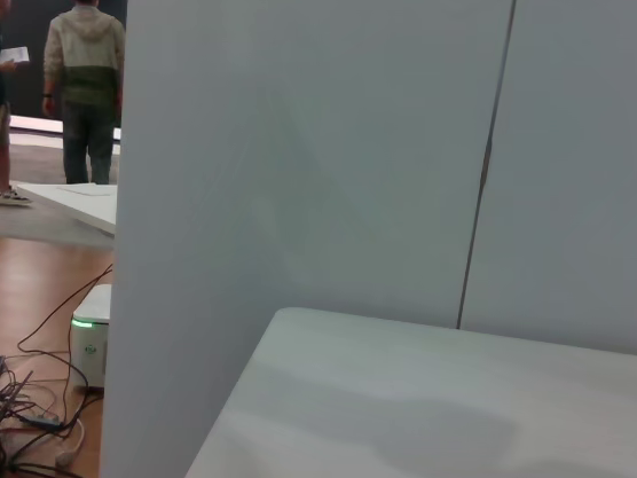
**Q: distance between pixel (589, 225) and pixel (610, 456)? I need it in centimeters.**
27.8 cm

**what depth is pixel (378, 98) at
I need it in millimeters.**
710 mm

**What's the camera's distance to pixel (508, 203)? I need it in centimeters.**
72.4 cm

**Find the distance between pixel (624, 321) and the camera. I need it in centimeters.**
74.5 cm

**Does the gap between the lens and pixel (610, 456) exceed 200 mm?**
yes

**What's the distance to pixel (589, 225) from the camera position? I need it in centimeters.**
72.2 cm

